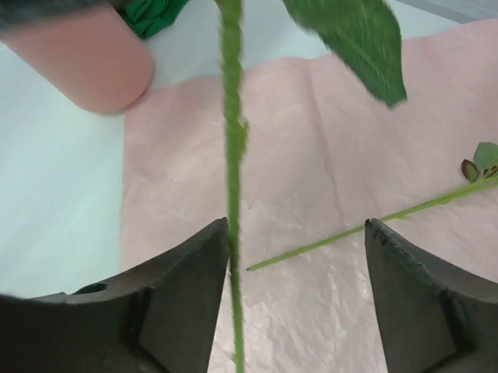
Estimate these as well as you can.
Is it false that the pink wrapping paper at (348, 161) sits left of the photo's centre?

yes

Which direction, left or right, in the camera's frame, would you tell someone to slide the leafy green stem at (485, 183) so it sits level with the gripper side to side?

left

Would it be wrong to say the part of the pink wrapping paper at (348, 161) is in the left half of the picture?

yes

